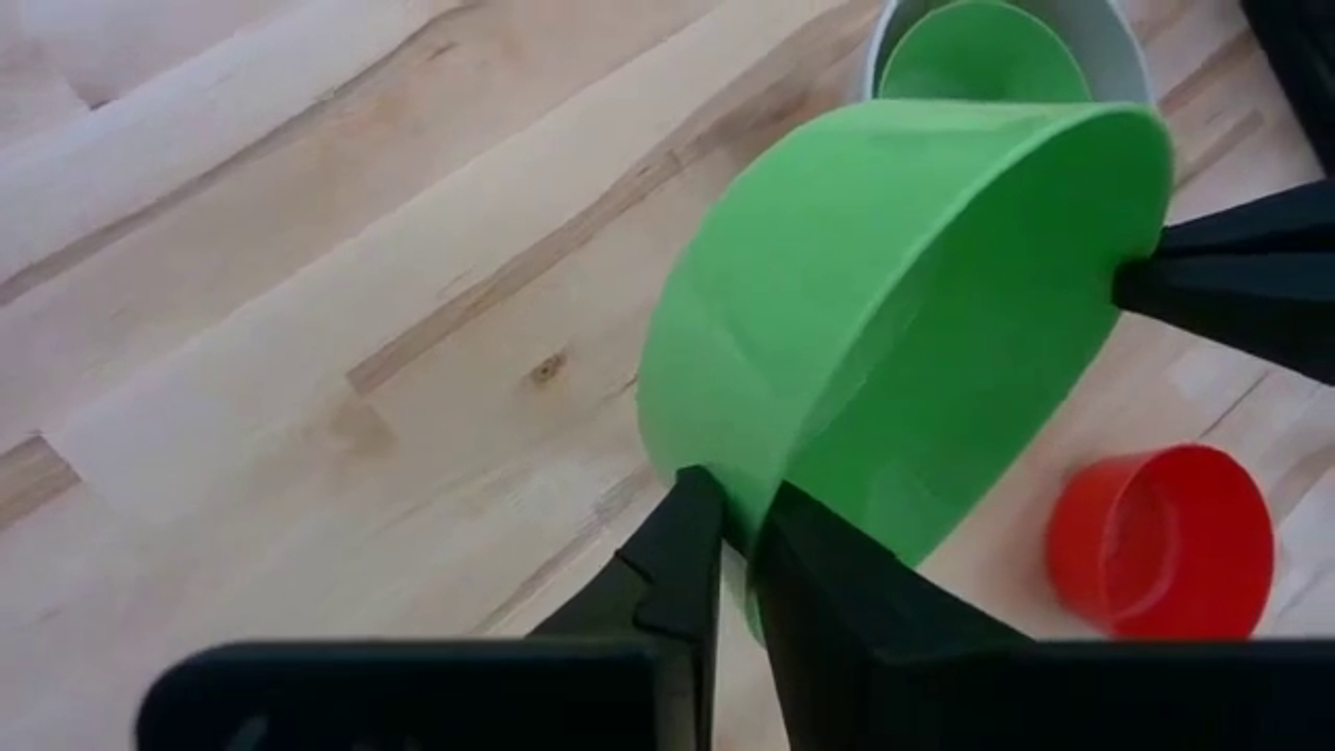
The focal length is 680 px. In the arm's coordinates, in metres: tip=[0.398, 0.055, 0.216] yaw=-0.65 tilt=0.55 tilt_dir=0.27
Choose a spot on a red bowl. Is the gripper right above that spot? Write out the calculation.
Red bowl: at (1160, 533)
Going straight down, the gripper lands at: (539, 462)
Error right in the picture ≈ 0.360 m
Error up in the picture ≈ -0.048 m
Picture right, in the arm's axes = (cos(yaw), sin(yaw)) = (cos(-0.65), sin(-0.65)) = (0.796, -0.605)
Picture up, in the arm's axes = (-sin(yaw), cos(yaw)) = (0.605, 0.796)
Move = error right × picture right + error up × picture up = 0.360 × (0.796, -0.605) + (-0.048) × (0.605, 0.796) = (0.258, -0.256) m
New position = tip + move = (0.398, 0.055) + (0.258, -0.256) = (0.656, -0.201) m
Distance to move = √(0.258² + (-0.256)²) = 0.363 m
Lined up (within 0.02 m)? 0.363 ≥ 0.02, so no
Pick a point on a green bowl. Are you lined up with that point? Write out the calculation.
Green bowl: at (822, 272)
Going straight down, the gripper lands at: (539, 462)
Error right in the picture ≈ 0.005 m
Error up in the picture ≈ 0.034 m
Picture right, in the arm's axes = (cos(yaw), sin(yaw)) = (cos(-0.65), sin(-0.65)) = (0.796, -0.605)
Picture up, in the arm's axes = (-sin(yaw), cos(yaw)) = (0.605, 0.796)
Move = error right × picture right + error up × picture up = 0.005 × (0.796, -0.605) + 0.034 × (0.605, 0.796) = (0.025, 0.024) m
New position = tip + move = (0.398, 0.055) + (0.025, 0.024) = (0.423, 0.079) m
Distance to move = √(0.025² + 0.024²) = 0.035 m
Lined up (within 0.02 m)? 0.035 ≥ 0.02, so no
